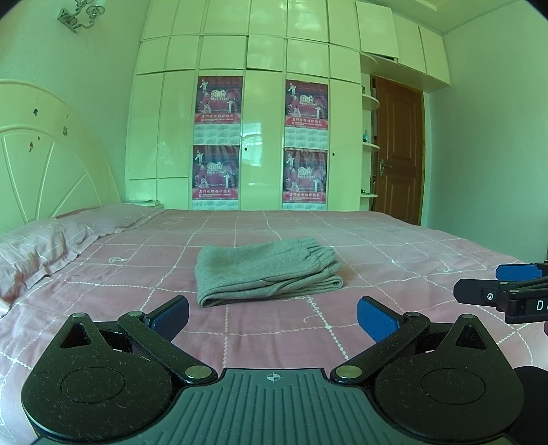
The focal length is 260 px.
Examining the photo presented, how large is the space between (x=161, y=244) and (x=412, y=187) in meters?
2.958

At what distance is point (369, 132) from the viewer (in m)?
2.510

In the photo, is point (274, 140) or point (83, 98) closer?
point (83, 98)

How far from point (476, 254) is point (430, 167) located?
8.527 ft

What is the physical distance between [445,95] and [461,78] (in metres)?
0.365

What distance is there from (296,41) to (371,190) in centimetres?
177.4

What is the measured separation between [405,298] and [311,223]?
817 mm

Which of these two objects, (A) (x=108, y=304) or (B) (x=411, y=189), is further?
(B) (x=411, y=189)

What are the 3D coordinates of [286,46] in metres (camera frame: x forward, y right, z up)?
(1.809, 0.122, 1.662)

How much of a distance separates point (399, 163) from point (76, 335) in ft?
10.425

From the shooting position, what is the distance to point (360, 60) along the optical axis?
6.427 feet

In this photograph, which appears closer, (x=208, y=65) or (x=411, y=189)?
(x=208, y=65)

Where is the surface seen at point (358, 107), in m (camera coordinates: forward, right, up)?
(2.070, 0.783, 1.179)

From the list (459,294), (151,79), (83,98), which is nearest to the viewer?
(459,294)

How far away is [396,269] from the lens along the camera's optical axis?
625mm

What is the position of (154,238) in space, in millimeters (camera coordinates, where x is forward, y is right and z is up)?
(840, -411, -8)

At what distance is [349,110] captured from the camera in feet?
6.771

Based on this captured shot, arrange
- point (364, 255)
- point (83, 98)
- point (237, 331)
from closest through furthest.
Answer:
point (237, 331), point (364, 255), point (83, 98)

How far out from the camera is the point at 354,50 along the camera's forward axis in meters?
1.895

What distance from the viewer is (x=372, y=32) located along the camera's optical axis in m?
1.814

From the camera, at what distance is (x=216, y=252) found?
0.598m

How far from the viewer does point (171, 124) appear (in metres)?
1.835

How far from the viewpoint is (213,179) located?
201.6 cm
